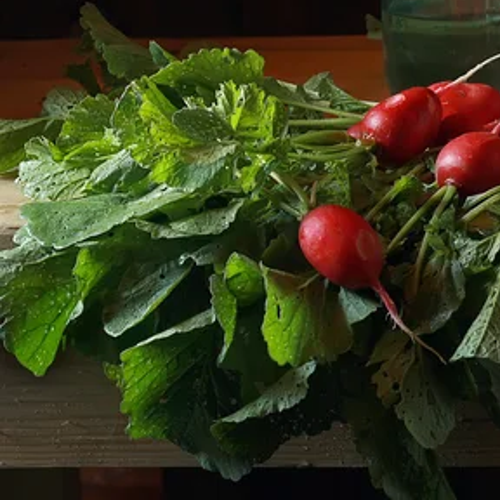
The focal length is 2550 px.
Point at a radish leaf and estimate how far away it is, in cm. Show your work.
Pixel: (179, 391)
Edges: (157, 334), (226, 478)
Apparent size = sqrt((226 - 157)^2 + (478 - 334)^2) = 160 px
True size: about 6.9 cm
Depth = focal length * true size / apparent size = 2550 * 6.9 / 160 = 110.0 cm
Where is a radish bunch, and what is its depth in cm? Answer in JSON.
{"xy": [462, 172], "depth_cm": 114.2}
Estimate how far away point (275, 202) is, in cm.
111.9
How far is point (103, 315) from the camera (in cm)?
109.4
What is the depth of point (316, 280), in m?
1.08
